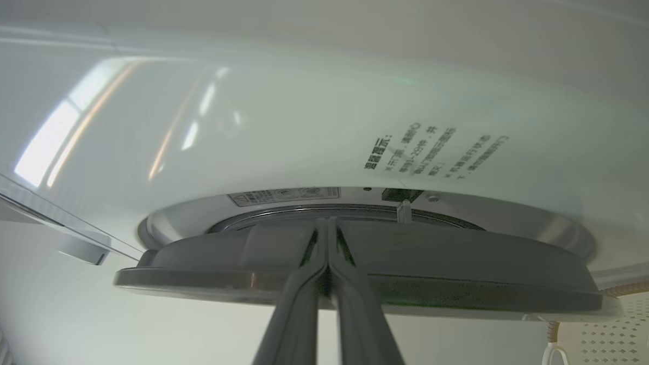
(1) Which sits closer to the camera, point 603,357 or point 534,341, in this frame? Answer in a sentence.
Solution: Of point 603,357 and point 534,341, the lower depth value goes to point 603,357.
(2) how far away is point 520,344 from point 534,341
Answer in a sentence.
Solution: Point 534,341 and point 520,344 are 2 inches apart.
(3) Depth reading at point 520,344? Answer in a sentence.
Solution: Relative to the camera, point 520,344 sits at a depth of 26 inches.
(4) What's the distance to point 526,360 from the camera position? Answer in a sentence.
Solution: The picture puts point 526,360 at a depth of 25 inches.
